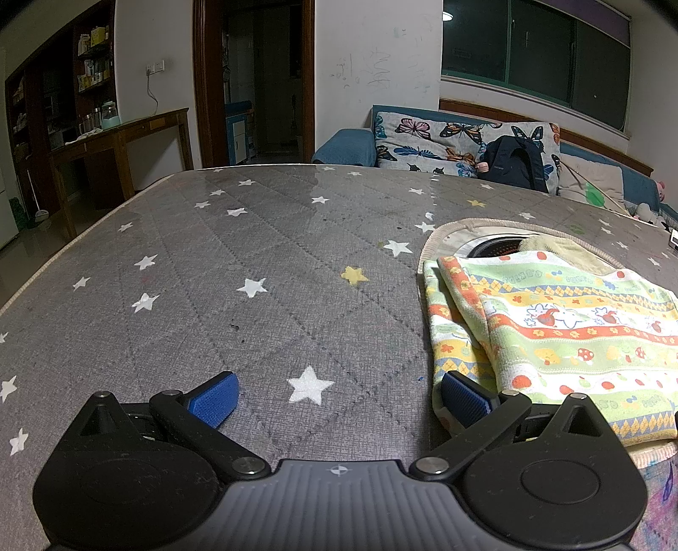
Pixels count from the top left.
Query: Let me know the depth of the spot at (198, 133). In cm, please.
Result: 181.5 cm
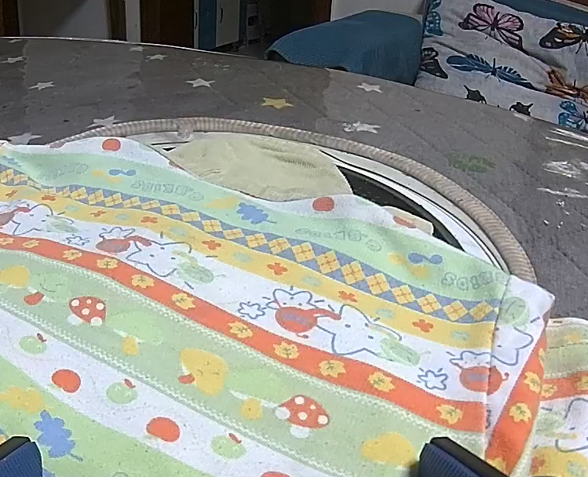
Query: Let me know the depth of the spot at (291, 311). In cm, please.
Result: 18.0 cm
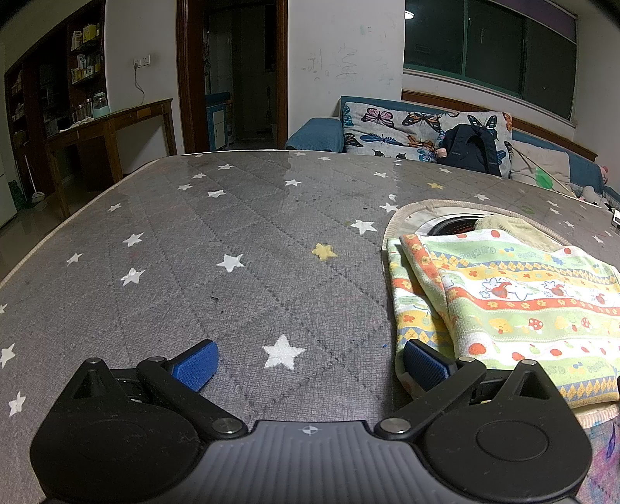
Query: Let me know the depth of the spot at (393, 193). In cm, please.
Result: 33.8 cm
